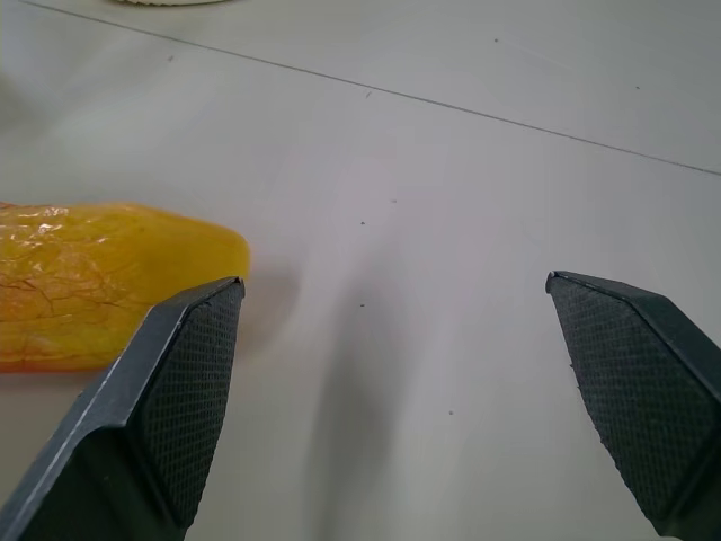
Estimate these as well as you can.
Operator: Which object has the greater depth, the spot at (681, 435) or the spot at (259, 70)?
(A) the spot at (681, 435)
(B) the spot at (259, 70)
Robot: (B) the spot at (259, 70)
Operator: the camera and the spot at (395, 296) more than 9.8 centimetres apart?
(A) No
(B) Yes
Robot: (B) Yes
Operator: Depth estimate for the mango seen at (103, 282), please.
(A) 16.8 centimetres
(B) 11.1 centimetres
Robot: (B) 11.1 centimetres
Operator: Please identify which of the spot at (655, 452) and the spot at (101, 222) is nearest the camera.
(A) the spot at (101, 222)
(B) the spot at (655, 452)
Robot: (B) the spot at (655, 452)
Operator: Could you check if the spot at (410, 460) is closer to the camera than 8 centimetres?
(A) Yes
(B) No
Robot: (B) No
